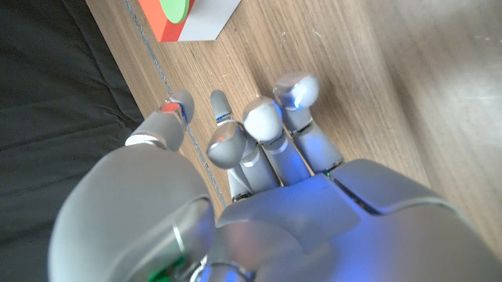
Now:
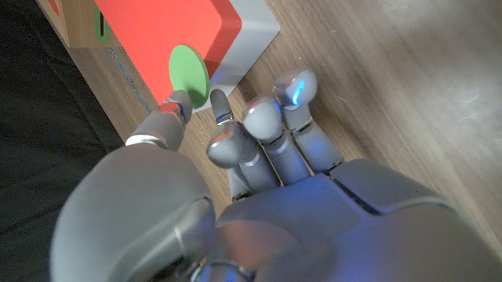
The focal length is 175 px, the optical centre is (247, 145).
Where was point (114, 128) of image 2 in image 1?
[120, 71]
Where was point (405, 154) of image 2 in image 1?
[366, 97]
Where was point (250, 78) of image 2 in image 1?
[242, 15]
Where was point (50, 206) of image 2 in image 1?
[56, 132]
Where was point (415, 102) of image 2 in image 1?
[380, 41]
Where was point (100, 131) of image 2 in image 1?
[105, 71]
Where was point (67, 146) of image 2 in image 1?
[73, 80]
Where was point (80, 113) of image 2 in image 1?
[87, 49]
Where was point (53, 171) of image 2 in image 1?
[60, 100]
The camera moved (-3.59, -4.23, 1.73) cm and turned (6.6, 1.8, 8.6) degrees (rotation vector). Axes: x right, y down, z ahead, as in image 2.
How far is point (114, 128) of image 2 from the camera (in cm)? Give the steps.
Match in image 1: (120, 71)
Lens distortion: small, but non-square pixels can throw off triangulation
Depth by eye ~ 58.0 cm
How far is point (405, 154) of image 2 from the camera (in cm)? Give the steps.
Match in image 1: (366, 97)
Lens distortion: small
With the camera's turn undone = (366, 97) rotated by (-6.6, -1.8, -8.6) degrees = (348, 103)
Shift in x = 348 - 405 = -57 px
Pixels from centre = 348 - 247 = 101 px
Depth = (focal length * move right - pixels from centre * move ahead) / shift = (175 * (-3.59) - 101 * 1.73) / (-57) = (-628.25 - 174.73) / (-57) = -802.98 / (-57) = 14.1 cm
